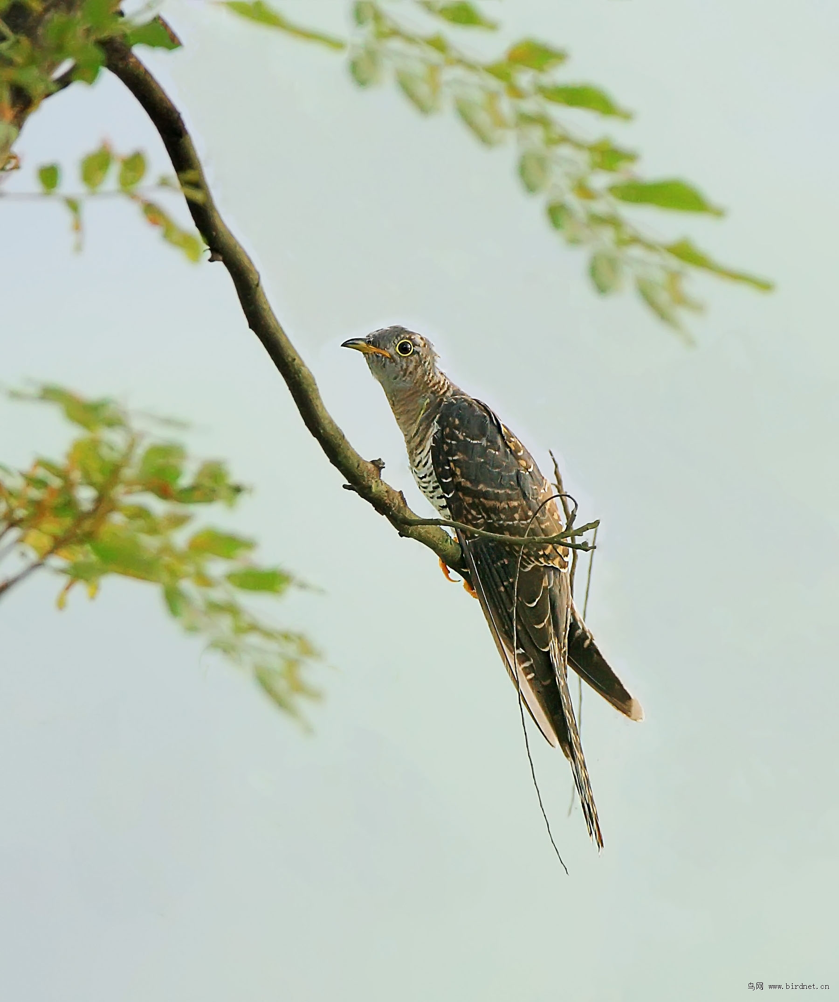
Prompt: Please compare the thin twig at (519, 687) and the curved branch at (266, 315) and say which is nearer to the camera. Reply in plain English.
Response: In the comparison between the thin twig at (519, 687) and the curved branch at (266, 315), the closer to the camera is the curved branch.

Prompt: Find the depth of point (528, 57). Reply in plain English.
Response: The estimated depth of point (528, 57) from the camera is 54 cm.

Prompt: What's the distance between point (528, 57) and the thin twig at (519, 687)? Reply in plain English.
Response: Straight-line distance, point (528, 57) to the thin twig at (519, 687): 49 cm.

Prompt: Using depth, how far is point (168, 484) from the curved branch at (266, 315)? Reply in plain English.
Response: In the real scene, point (168, 484) and the curved branch at (266, 315) are separated by 20 cm, point to point.

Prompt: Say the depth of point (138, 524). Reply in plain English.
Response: Point (138, 524) sits 52 cm from the camera.

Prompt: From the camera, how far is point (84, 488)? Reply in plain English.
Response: The estimated depth of point (84, 488) from the camera is 52 cm.

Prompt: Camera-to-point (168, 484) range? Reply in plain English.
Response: Point (168, 484) appears at a camera distance of 51 cm.

